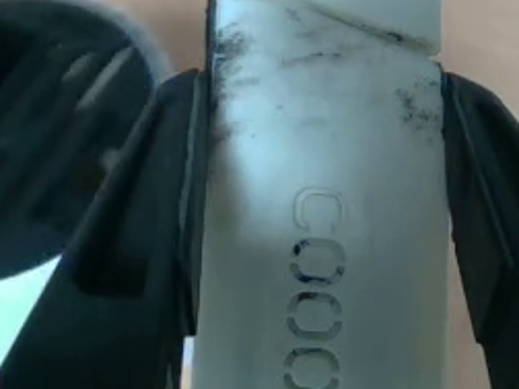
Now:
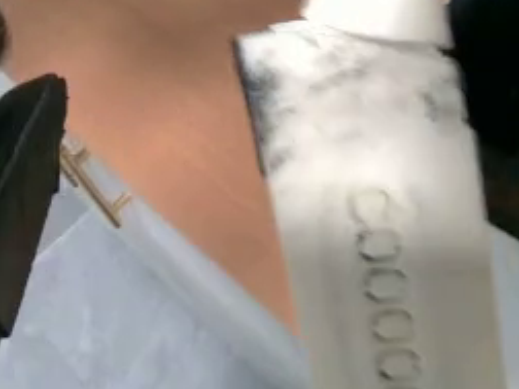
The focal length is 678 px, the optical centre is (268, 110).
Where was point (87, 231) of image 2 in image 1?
out of view
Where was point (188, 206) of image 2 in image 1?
out of view
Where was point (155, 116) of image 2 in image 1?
out of view
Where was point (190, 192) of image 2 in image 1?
out of view
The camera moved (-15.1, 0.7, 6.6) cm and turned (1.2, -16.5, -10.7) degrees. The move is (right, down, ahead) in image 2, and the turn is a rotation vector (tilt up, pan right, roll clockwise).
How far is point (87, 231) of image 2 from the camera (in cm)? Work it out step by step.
Match in image 1: out of view, so can't triangulate
Depth by eye ≈ 143.7 cm
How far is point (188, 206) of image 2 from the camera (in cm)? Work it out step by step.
Match in image 1: out of view, so can't triangulate
Depth by eye ≈ 45.9 cm
